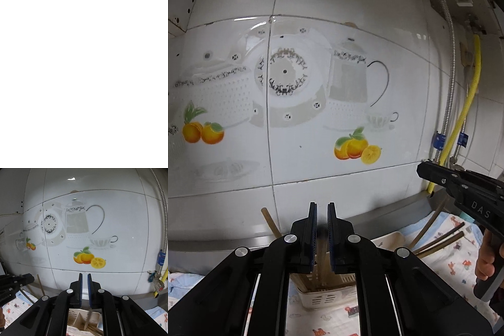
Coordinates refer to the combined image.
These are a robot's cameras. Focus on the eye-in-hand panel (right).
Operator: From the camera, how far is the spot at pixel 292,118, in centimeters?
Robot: Approx. 20.1 centimeters
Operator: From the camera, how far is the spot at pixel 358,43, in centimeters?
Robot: Approx. 18.7 centimeters
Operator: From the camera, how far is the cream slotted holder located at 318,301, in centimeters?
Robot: Approx. 19.0 centimeters
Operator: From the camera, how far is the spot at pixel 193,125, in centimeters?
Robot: Approx. 13.8 centimeters
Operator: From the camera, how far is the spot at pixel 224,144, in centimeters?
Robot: Approx. 17.2 centimeters
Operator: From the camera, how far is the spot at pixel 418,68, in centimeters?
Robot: Approx. 25.3 centimeters
